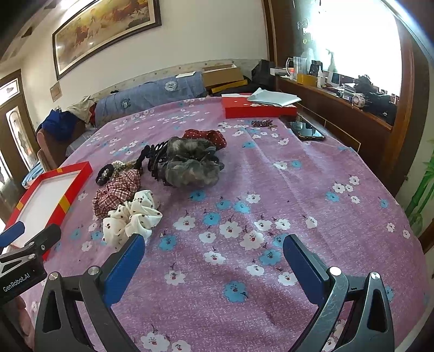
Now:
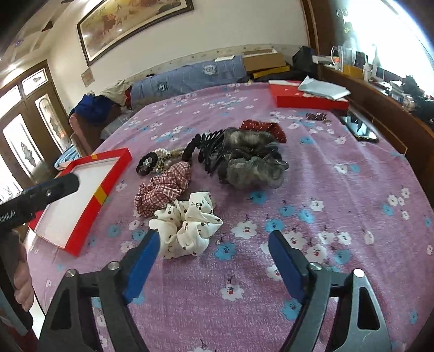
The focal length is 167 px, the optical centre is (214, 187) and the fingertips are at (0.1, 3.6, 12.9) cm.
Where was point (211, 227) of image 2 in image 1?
[152, 219]
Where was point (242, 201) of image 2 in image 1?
[183, 199]
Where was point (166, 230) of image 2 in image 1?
[116, 225]
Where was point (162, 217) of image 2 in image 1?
[113, 215]
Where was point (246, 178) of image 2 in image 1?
[184, 178]
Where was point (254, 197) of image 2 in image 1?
[194, 196]
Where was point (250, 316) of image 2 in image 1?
[193, 299]
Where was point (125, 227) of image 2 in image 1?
[85, 230]
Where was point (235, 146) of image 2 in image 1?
[176, 152]
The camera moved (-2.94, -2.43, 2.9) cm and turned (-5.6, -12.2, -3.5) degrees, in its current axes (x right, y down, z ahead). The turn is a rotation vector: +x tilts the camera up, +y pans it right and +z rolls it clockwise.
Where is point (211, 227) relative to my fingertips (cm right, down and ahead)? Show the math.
In image 1: (152, 219)
Lens distortion: small
Corrected for the turn = (152, 219) rotated by (5.6, 12.2, 3.5) degrees = (189, 199)
Shift in y = 199 - 227 = -28 px
Pixels from centre = 199 - 187 = 12 px
Depth = (focal length * move down - pixels from centre * move ahead) / shift = (167 * (-2.43) - 12 * 2.9) / (-28) = (-405.81 - 34.8) / (-28) = -440.61 / (-28) = 15.7 cm
Right of the camera = (x - centre x) * depth / focal length = (211 - 214) * 15.7 / 167 = -0.3 cm
Down from the camera = (y - centre y) * depth / focal length = (227 - 187) * 15.7 / 167 = 3.8 cm
Offset = (right, down, depth) - fingertips = (-0.3, 3.8, 15.7) - (0.1, 3.6, 12.9) = (-0.4, 0.2, 2.8) cm
Would the fingertips close on that exact spot? no
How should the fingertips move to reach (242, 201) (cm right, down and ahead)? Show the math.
In image 1: (183, 199)
Lens distortion: small
Corrected for the turn = (183, 199) rotated by (5.6, 12.2, 3.5) degrees = (219, 182)
Shift in x = 219 - 242 = -23 px
Pixels from centre = 219 - 214 = 5 px
Depth = (focal length * move right - pixels from centre * move ahead) / shift = (167 * (-2.94) - 5 * 2.9) / (-23) = (-490.98 - 14.5) / (-23) = -505.48 / (-23) = 22.0 cm
Right of the camera = (x - centre x) * depth / focal length = (242 - 214) * 22.0 / 167 = 3.7 cm
Down from the camera = (y - centre y) * depth / focal length = (201 - 187) * 22.0 / 167 = 1.8 cm
Offset = (right, down, depth) - fingertips = (3.7, 1.8, 22.0) - (0.1, 3.6, 12.9) = (3.6, -1.8, 9.1) cm
Would the fingertips close on that exact spot? no
